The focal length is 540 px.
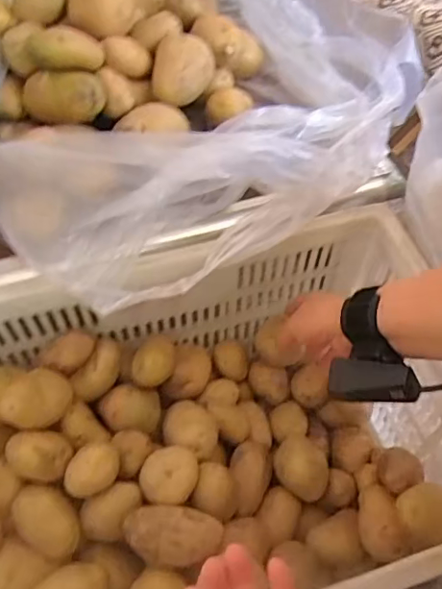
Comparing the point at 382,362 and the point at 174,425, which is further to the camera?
the point at 174,425

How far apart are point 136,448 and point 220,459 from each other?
11.4 centimetres

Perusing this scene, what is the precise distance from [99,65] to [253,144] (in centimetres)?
19.1

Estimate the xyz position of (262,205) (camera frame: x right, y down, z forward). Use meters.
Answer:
(0.042, -0.090, 0.538)

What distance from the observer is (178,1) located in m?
0.592

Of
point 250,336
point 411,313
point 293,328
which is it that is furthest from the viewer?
point 250,336

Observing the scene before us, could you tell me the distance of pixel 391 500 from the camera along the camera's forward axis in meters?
0.515

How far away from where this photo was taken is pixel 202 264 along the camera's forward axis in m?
0.513

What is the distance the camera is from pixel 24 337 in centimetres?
54.7

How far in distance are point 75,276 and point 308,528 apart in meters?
0.341

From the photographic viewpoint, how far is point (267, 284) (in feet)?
1.977

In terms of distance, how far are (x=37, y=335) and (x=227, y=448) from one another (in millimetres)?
234

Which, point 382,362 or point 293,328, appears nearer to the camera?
point 382,362

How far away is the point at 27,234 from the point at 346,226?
11.80 inches

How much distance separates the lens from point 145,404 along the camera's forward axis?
54.7cm

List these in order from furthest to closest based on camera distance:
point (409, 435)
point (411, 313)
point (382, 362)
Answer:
point (409, 435) → point (382, 362) → point (411, 313)

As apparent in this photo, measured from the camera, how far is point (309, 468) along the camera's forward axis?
57.8 cm

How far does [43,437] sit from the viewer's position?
492mm

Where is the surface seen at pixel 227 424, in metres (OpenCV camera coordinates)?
(0.007, 0.135, 0.579)

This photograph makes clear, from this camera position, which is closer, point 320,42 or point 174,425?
point 174,425

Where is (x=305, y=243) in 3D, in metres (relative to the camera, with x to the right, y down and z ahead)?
(0.085, -0.052, 0.544)

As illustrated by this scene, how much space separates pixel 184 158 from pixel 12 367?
0.914 ft

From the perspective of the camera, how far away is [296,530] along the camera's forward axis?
1.823 ft
